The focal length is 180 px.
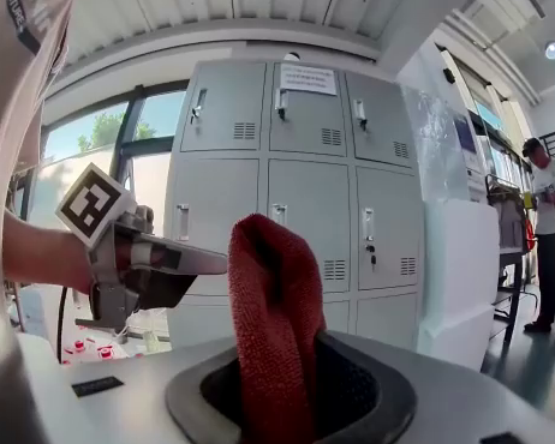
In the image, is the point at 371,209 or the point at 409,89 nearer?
the point at 371,209

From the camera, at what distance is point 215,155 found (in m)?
0.560

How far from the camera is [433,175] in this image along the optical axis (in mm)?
620

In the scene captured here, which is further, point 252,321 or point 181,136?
point 181,136

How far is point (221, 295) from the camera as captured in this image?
50.5 cm

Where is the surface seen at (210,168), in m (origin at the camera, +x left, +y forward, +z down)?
(0.209, 0.553, -0.169)

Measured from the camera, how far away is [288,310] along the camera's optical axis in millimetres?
89

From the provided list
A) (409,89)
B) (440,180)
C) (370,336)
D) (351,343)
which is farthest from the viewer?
(409,89)

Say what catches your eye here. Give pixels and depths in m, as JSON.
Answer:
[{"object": "lockers", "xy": [296, 196], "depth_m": 0.556}, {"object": "white cabinet", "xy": [463, 268], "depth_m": 0.499}, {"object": "dark red cloth", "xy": [274, 327], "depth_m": 0.078}]

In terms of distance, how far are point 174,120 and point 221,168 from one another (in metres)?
1.374

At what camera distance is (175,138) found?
56.3cm

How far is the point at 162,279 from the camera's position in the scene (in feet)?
0.623

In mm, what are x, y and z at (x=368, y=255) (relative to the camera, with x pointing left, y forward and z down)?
(-296, 543, 106)

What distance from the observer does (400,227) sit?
0.565 meters

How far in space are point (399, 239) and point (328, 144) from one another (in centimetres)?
41.6

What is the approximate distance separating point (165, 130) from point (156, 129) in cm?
9.7

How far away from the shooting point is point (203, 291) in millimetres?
504

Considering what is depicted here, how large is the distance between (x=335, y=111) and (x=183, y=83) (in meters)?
1.696
